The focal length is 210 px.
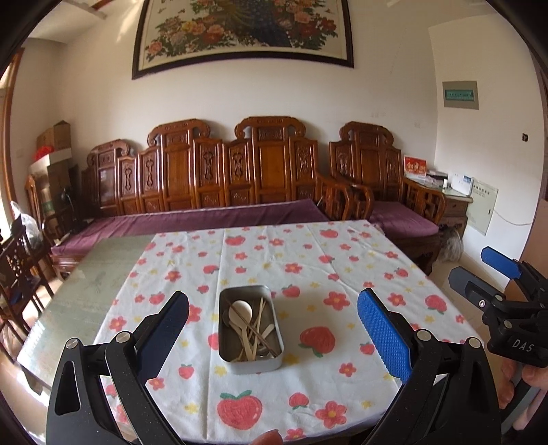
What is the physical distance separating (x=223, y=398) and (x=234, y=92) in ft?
5.527

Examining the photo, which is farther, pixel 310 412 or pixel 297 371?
pixel 297 371

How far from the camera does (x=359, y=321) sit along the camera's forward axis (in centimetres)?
45.3

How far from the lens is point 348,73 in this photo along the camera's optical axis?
4.172ft

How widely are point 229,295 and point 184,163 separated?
1256mm

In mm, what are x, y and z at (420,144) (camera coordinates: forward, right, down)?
(1569, 1444, -870)

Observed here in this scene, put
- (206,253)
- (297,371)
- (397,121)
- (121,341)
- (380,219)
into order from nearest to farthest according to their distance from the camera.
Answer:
1. (121,341)
2. (297,371)
3. (206,253)
4. (380,219)
5. (397,121)

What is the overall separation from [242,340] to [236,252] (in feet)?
1.236

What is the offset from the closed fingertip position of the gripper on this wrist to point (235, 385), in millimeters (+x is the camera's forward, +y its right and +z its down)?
(187, -73, 253)

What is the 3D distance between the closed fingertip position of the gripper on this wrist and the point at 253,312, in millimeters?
397

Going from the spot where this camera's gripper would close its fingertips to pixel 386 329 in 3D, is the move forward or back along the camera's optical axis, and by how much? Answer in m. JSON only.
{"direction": "back", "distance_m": 0.051}

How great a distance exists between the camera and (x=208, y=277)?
61.5 centimetres

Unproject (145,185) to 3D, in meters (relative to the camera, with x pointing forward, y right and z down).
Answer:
(1.402, -1.002, -0.376)

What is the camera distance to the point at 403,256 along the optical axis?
68.9cm

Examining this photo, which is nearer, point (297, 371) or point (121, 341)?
point (121, 341)

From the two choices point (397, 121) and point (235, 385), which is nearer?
point (235, 385)

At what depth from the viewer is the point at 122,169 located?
134.8 centimetres

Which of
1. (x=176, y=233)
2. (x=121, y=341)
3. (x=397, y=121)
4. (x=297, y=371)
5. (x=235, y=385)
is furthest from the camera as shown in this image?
(x=397, y=121)

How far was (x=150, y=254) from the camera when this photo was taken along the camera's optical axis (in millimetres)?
719

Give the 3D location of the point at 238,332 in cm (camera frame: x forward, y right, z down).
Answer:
(42.4, -7.8, 21.9)

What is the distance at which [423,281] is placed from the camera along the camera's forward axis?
1.806 ft

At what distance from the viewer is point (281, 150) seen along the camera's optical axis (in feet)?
4.780

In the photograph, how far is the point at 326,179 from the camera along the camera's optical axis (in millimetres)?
1298

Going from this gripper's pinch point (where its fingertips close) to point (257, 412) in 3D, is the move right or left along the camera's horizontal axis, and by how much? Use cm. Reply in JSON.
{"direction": "left", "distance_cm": 2.9}

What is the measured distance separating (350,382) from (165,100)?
6.178 feet

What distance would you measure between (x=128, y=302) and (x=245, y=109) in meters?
1.435

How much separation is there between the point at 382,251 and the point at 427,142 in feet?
5.663
